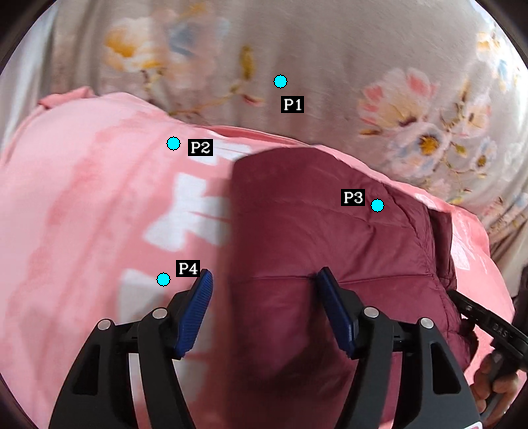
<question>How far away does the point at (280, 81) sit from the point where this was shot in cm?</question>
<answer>30.2</answer>
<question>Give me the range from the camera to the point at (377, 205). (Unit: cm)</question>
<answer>18.1</answer>
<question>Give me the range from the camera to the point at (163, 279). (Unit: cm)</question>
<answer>15.5</answer>
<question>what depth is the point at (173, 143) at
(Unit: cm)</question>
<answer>27.6</answer>
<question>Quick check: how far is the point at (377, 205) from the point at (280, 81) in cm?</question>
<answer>27.6</answer>
